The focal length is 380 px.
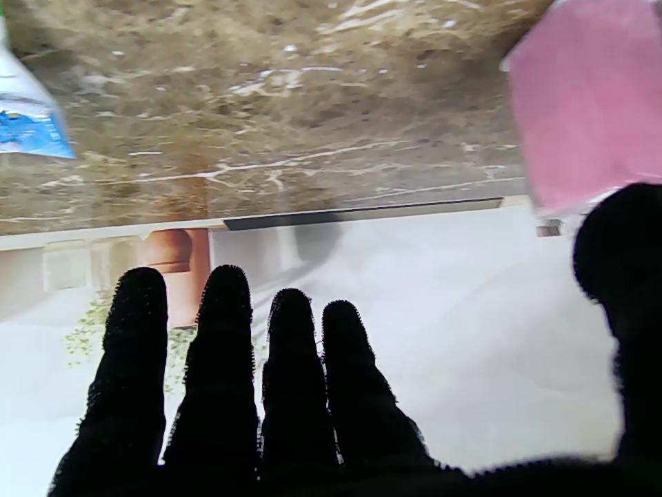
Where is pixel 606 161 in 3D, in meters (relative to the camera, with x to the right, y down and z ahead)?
(0.128, -0.041, 0.185)

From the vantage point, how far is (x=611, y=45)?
18.6 cm

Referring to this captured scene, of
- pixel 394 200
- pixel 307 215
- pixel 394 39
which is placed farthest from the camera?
pixel 307 215

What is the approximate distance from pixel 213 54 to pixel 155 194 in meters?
0.244

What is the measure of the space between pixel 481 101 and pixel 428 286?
1.376 ft

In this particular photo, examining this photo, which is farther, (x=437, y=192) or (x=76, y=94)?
(x=437, y=192)

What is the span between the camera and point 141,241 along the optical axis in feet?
1.911

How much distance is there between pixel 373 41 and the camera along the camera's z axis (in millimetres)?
209

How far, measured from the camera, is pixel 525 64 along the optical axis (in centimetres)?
22.0

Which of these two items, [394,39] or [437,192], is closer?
[394,39]

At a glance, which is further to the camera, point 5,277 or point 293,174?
point 5,277

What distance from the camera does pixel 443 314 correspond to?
0.662 meters

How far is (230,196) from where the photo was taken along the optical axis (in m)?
0.440

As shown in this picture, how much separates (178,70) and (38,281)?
0.543 m

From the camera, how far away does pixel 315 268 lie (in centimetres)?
64.4

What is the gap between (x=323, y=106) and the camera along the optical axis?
0.269 meters

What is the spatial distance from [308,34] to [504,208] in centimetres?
61.3

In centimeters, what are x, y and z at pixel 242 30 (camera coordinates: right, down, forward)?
(-4.5, -11.0, 18.6)

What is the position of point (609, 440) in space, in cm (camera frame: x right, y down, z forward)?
(45.7, 31.5, 65.3)

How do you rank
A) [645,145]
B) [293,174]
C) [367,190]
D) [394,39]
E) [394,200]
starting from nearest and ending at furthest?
[645,145]
[394,39]
[293,174]
[367,190]
[394,200]

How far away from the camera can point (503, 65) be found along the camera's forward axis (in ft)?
0.814

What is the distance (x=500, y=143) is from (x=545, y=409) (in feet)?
1.620

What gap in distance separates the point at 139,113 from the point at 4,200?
234 millimetres
